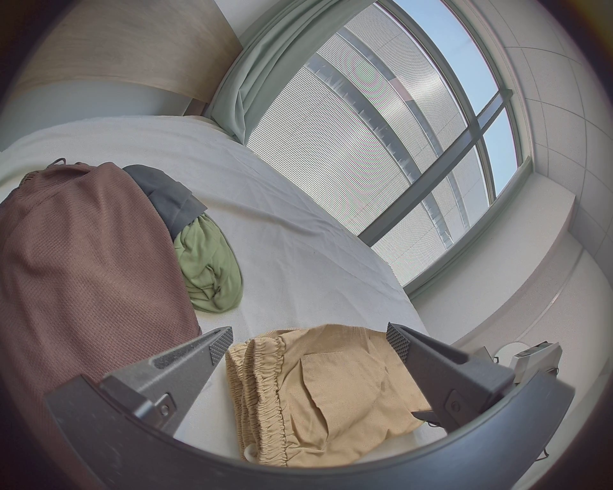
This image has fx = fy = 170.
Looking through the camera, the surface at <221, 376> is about 14.0 cm away.
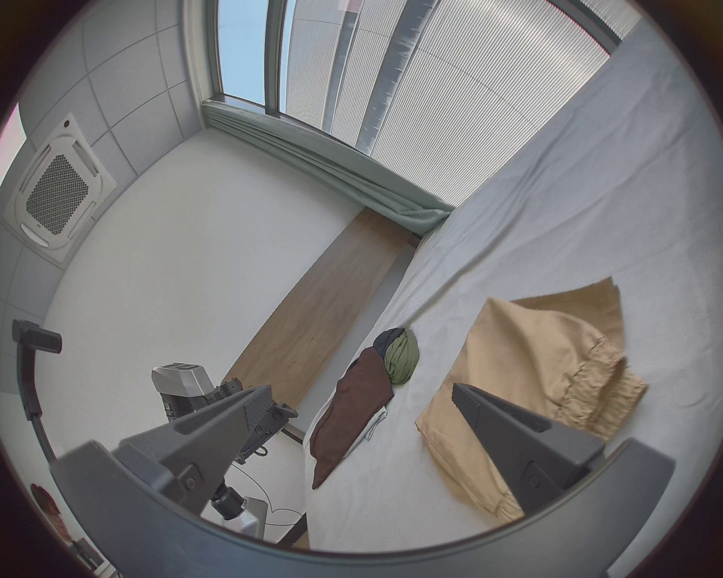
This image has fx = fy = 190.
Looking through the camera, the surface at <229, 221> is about 112.0 cm away.
